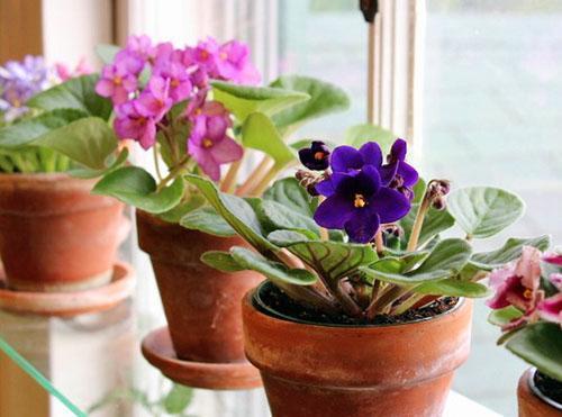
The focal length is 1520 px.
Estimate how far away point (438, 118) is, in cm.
104.7
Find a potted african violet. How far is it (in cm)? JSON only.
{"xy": [199, 141], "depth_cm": 92.5}
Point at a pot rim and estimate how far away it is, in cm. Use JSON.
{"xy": [335, 325], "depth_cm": 75.8}
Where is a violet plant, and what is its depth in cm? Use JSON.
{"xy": [368, 232], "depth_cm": 73.2}
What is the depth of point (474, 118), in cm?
101.0
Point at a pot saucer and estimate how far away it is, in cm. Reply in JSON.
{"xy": [195, 369], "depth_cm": 95.1}
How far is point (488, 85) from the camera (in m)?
0.99
